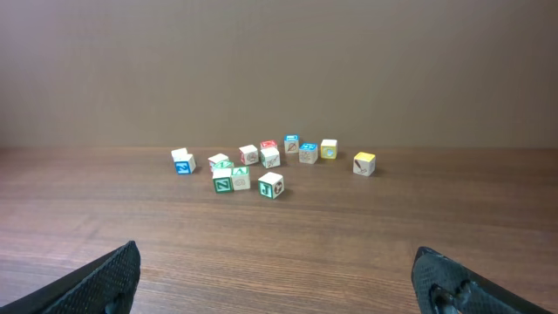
Taking depth into account, point (x=258, y=189) and point (x=255, y=139) are 20 cm apart.
Comparing point (x=544, y=33) and point (x=384, y=252), the smaller distance from the camera belongs to point (x=384, y=252).
The depth of point (x=261, y=106) is 62 cm.
Measured from the camera, point (x=255, y=139) is 66 cm away.
The camera's distance to point (x=397, y=37) comes out to 51 cm.
The estimated depth of point (x=255, y=270) from the camera is 33 cm.
